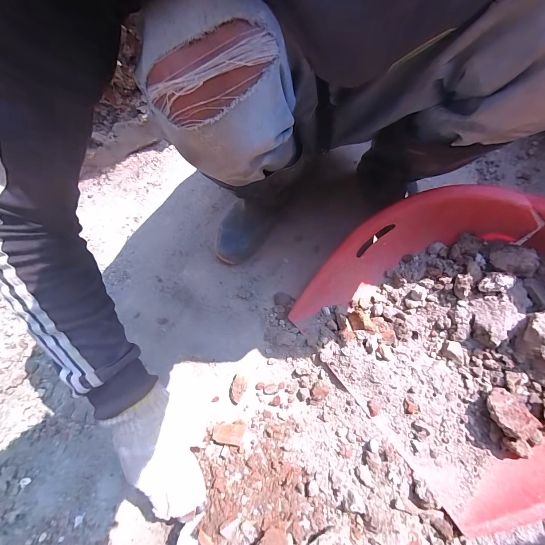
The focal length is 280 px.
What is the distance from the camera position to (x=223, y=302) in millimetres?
546

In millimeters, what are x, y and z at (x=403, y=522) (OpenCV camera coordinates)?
(167, 319, 359)

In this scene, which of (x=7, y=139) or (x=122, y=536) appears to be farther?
(x=122, y=536)

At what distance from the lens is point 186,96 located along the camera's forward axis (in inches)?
7.46

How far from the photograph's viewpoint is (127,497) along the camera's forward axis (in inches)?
16.21

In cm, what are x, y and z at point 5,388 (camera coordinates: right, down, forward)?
(-42.8, 18.6, 45.2)

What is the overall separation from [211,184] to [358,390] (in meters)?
0.529

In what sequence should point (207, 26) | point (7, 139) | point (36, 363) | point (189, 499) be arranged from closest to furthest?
point (207, 26) < point (7, 139) < point (189, 499) < point (36, 363)

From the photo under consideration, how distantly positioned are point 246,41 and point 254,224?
39.4cm

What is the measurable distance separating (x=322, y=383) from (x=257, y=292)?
0.655ft

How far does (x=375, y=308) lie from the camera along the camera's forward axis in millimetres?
506

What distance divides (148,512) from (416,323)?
49.5 cm

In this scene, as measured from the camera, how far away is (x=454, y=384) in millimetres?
444

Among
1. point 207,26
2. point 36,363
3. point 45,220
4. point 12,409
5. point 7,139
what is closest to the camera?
point 207,26

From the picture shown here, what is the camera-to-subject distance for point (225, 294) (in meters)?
0.552

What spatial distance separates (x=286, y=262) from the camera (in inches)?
22.93

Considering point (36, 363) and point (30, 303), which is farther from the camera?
point (36, 363)

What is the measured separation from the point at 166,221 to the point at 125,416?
44.0cm

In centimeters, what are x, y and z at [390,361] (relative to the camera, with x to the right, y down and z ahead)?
(18.5, 14.0, 44.0)

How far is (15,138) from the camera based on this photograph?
203 mm

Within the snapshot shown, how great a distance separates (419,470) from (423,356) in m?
0.162

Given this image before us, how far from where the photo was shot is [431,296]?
500 mm

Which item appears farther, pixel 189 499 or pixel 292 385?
pixel 292 385
